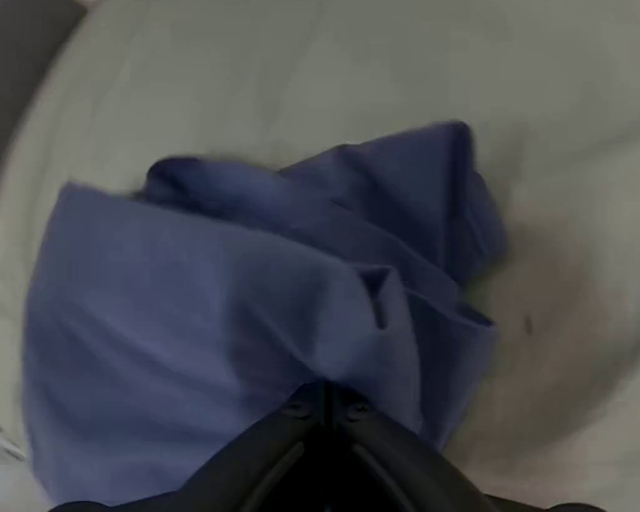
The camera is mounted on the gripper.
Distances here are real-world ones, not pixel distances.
Next, the distance between the spot at (40, 201) and the spot at (257, 102). Roughly 34.2 cm.
From the camera's viewpoint, is the spot at (40, 201) closer in than the spot at (167, 15)? No.
Estimate the distance between the camera and the spot at (260, 77). The camera is 17.4 cm from the spot at (260, 77).
Range to the spot at (96, 138)? Approximately 27.1 cm.
Next, the distance between the spot at (167, 15) and the spot at (96, 138). Around 14.2 cm.
Which is at less depth: the spot at (257, 102) or the spot at (107, 123)? the spot at (257, 102)
From the viewpoint of this shot, is the spot at (190, 85) under 28 cm away? Yes.
What is the direct line distance between the spot at (260, 77) and the spot at (190, 85)? Around 6.4 cm, point to point.
